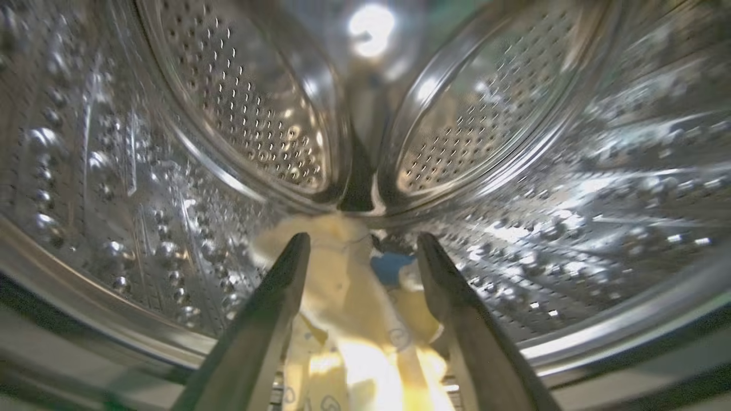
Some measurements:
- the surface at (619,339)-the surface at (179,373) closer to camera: surface at (619,339)
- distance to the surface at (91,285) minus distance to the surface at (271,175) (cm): -19.6
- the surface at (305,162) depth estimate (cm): 32.8
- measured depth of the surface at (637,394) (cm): 10.2
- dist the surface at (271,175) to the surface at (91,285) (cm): 20.9
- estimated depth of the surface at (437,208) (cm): 33.2
